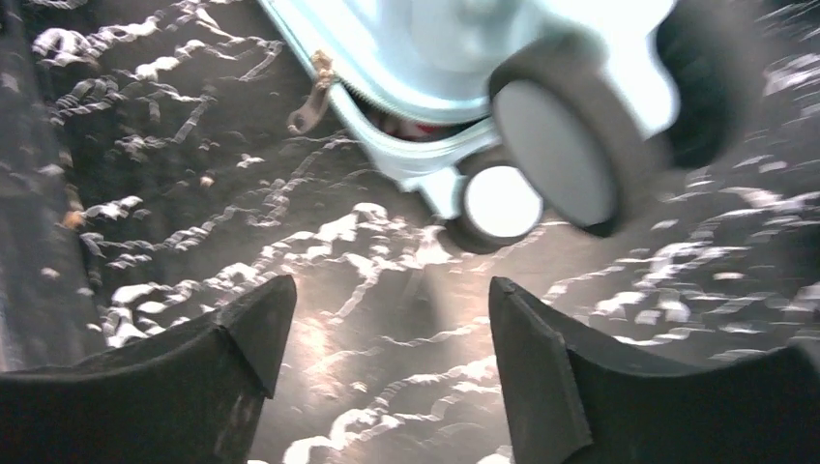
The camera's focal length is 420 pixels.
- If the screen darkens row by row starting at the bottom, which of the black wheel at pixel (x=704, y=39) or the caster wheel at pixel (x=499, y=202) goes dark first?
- the caster wheel
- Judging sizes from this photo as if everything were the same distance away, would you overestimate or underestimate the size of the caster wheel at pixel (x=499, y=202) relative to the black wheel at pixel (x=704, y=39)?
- underestimate
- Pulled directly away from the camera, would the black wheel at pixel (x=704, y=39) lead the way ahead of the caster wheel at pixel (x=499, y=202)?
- no
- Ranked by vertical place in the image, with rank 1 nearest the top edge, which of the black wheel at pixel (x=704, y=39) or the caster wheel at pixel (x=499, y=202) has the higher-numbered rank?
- the caster wheel
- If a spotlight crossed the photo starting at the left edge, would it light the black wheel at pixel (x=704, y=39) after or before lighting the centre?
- after
